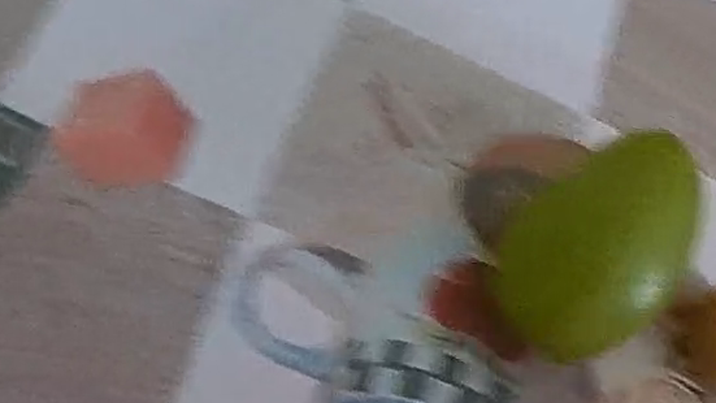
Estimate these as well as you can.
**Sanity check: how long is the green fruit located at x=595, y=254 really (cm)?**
4.9

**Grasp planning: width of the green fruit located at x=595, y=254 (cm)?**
3.4

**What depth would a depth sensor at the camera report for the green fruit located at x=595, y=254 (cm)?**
15.4

